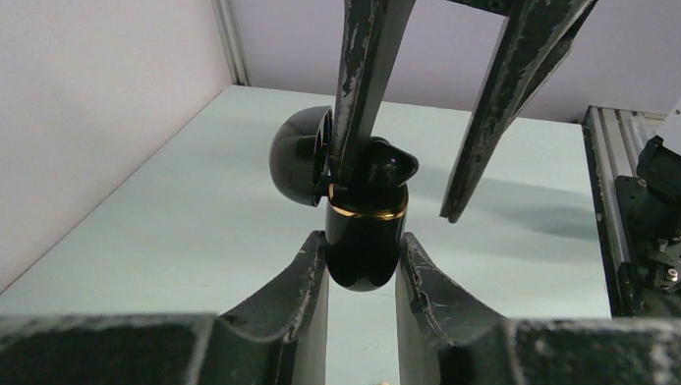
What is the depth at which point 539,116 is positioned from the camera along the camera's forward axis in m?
0.799

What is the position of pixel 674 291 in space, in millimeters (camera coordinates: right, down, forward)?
(380, 113, 450)

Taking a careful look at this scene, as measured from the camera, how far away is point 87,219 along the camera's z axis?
2.089 ft

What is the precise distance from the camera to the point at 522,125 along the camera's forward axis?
0.733 metres

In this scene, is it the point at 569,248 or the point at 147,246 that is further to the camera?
the point at 147,246

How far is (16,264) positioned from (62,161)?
14.3 centimetres

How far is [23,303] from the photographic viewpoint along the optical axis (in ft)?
1.745

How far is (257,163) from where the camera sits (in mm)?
710

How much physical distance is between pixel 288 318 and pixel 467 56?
781 mm

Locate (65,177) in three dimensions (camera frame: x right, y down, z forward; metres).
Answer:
(-0.380, -0.021, 0.612)

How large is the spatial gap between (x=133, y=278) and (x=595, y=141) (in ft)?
2.398

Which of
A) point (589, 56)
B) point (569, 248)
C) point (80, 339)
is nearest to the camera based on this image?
point (80, 339)

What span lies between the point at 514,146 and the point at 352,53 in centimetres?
65.4

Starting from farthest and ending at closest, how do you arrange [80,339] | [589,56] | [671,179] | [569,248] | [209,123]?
[209,123] → [589,56] → [569,248] → [671,179] → [80,339]

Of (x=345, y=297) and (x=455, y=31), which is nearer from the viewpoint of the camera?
(x=345, y=297)

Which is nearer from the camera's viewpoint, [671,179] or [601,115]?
[671,179]

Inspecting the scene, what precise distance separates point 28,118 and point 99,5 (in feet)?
0.629

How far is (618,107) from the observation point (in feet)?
2.415

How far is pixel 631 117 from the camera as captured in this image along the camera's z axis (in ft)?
2.360

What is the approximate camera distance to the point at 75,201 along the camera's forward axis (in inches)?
24.88

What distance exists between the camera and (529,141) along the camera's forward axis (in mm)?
695

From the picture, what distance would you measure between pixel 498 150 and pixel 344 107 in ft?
2.078

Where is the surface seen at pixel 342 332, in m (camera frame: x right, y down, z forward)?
(0.003, 0.153, 0.464)
